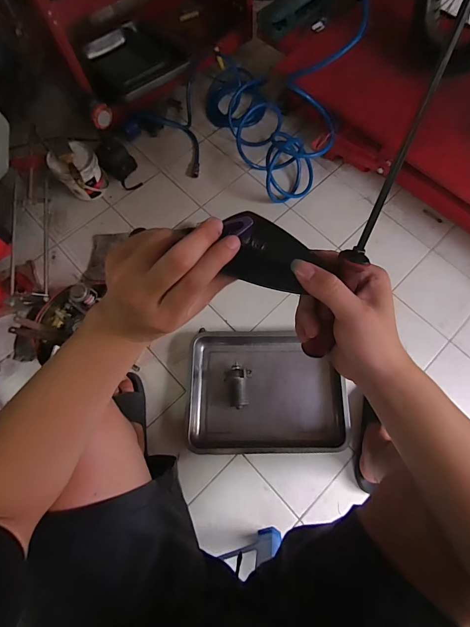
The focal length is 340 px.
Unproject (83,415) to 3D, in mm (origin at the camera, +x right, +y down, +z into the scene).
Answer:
(-140, 95, 331)

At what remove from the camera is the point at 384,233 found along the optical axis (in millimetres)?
1030

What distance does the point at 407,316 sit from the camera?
0.910 meters

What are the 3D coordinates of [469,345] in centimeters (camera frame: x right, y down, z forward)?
(63.5, 8.7, 88.2)

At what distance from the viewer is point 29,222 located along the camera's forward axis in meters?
0.997

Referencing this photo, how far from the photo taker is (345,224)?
1012 mm

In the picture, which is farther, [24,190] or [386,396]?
[24,190]

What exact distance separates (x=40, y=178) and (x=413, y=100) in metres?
1.095

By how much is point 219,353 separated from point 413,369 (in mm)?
638

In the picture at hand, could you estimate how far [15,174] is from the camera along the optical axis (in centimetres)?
102.2

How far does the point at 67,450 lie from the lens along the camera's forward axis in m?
0.337

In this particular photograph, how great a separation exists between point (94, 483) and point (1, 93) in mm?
1358

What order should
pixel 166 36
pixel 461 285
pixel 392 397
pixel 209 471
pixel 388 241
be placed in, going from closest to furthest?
pixel 392 397 → pixel 209 471 → pixel 461 285 → pixel 388 241 → pixel 166 36

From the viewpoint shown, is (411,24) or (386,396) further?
(411,24)

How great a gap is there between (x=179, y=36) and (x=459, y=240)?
119.3 cm

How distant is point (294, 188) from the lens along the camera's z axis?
1055mm

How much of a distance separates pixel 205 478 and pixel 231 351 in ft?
0.989

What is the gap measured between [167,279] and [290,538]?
1.598ft

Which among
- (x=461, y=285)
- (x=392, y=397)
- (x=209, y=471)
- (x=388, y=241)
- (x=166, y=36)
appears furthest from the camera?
(x=166, y=36)

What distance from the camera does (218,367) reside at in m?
0.888

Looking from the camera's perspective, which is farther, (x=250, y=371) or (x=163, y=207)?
(x=163, y=207)

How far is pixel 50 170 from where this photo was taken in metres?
0.984

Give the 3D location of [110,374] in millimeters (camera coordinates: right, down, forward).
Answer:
(-117, 57, 333)
